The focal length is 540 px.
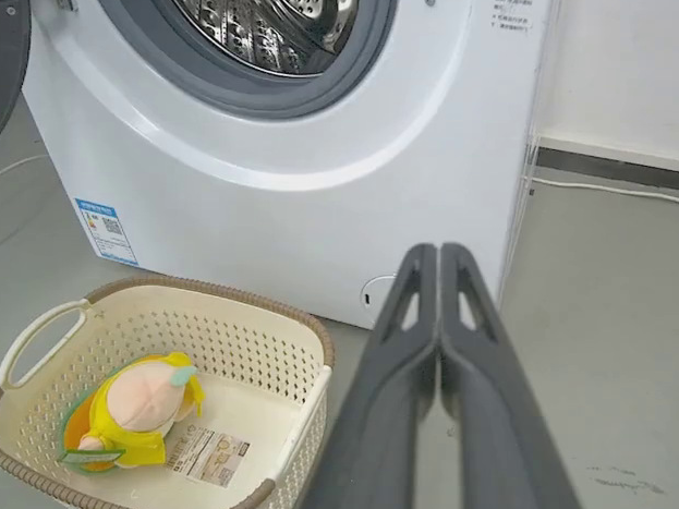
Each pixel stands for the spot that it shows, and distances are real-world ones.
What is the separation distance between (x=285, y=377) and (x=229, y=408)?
0.081 meters

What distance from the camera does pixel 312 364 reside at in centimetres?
61.3

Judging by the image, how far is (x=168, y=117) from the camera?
640 millimetres

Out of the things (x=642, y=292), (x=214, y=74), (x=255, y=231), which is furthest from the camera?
(x=642, y=292)

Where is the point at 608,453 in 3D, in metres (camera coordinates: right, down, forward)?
(0.312, 0.234, 0.592)

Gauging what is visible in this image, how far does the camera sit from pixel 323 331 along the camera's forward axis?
0.560 m

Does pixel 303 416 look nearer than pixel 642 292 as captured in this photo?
Yes

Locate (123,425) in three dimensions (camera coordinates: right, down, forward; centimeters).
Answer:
(-19.9, 15.9, 54.1)

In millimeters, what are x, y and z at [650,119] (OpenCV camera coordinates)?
(560, -246, 885)

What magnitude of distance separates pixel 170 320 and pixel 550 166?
752 millimetres

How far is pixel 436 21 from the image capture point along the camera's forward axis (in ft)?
1.433

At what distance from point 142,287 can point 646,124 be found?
85.9cm

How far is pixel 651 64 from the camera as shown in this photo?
829 mm

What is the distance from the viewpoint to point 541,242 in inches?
34.44

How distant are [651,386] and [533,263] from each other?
0.864ft

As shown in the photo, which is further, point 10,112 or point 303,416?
point 10,112

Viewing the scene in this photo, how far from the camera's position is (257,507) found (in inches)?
17.88

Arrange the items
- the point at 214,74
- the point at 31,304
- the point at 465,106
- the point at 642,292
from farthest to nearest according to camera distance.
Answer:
the point at 31,304, the point at 642,292, the point at 214,74, the point at 465,106

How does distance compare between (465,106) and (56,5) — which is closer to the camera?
(465,106)

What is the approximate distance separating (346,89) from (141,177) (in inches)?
12.32

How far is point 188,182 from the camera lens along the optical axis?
67.1cm

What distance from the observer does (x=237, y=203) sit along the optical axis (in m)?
0.659

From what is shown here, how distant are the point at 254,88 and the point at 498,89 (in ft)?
0.897
